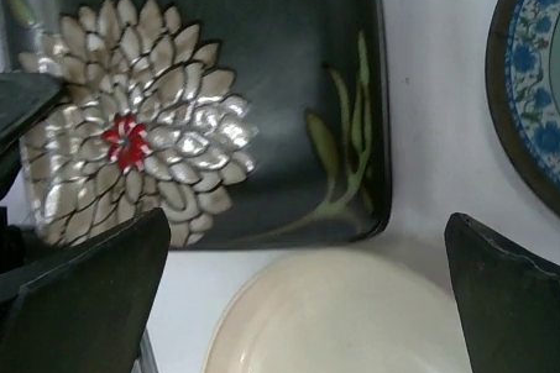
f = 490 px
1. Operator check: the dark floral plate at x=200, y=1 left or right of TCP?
left
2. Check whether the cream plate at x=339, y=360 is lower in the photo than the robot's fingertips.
yes
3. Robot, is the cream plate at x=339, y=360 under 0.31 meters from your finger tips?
yes
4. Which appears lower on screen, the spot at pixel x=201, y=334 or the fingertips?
the spot at pixel x=201, y=334
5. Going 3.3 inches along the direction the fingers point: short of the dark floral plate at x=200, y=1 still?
yes
